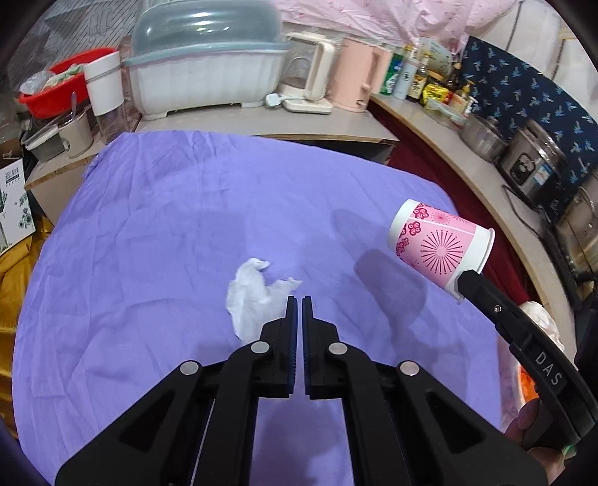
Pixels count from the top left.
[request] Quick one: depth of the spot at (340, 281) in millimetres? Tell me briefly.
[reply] Maybe 241 millimeters.
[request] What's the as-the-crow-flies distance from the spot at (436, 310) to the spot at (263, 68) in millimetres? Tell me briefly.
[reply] About 581 millimeters.
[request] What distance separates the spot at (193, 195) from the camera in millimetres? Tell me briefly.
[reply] 265 millimeters.
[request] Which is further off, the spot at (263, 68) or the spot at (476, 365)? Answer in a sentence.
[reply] It's the spot at (263, 68).
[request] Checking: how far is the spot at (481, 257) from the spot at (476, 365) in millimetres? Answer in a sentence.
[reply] It's about 203 millimeters.
